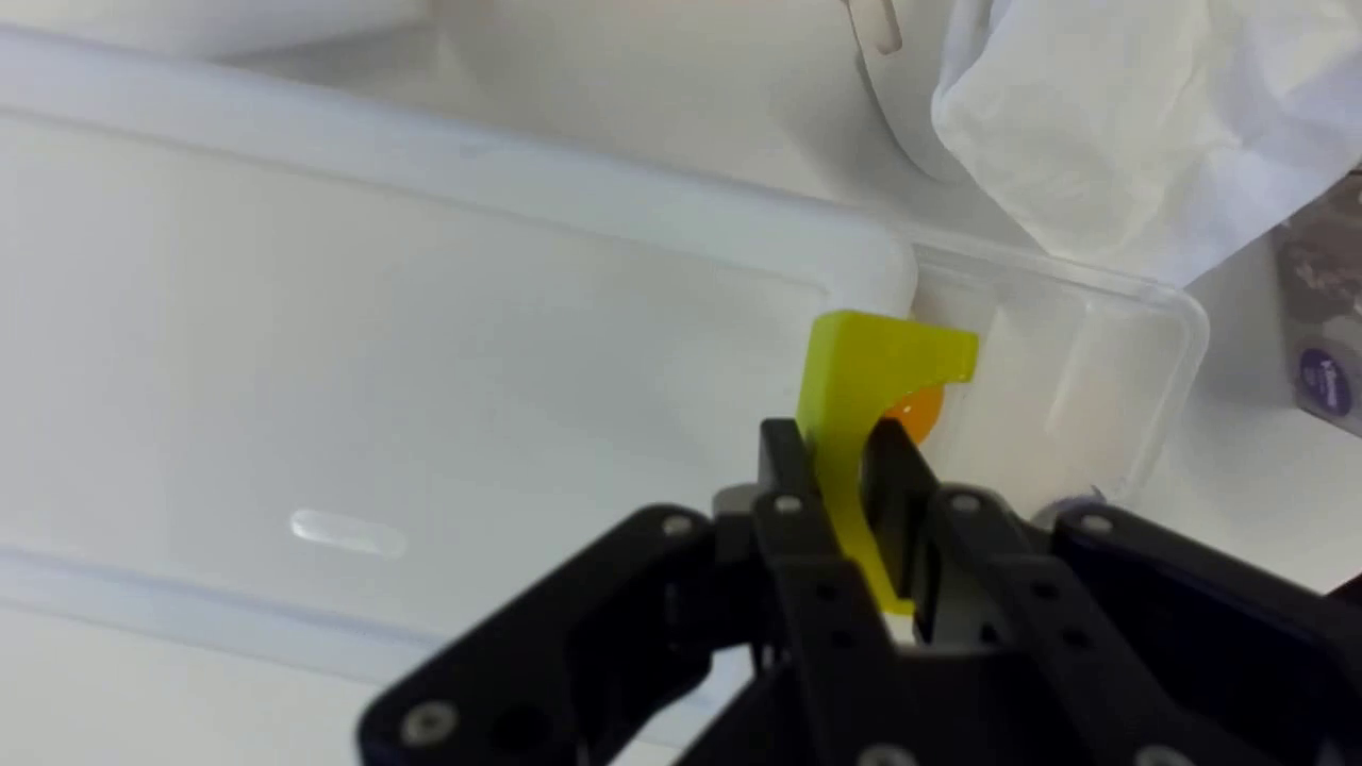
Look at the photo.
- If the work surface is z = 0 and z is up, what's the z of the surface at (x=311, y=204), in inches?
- 4.7 in
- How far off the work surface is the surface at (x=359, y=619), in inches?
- 4.6 in
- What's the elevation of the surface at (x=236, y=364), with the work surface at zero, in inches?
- 4.5 in
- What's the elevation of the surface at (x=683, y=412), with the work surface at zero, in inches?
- 4.6 in
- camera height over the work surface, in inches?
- 14.0 in
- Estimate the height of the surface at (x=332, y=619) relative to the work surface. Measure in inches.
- 4.6 in
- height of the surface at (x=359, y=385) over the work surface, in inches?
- 4.5 in
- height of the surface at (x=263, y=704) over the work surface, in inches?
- 0.0 in
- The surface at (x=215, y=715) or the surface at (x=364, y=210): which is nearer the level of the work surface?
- The surface at (x=215, y=715)
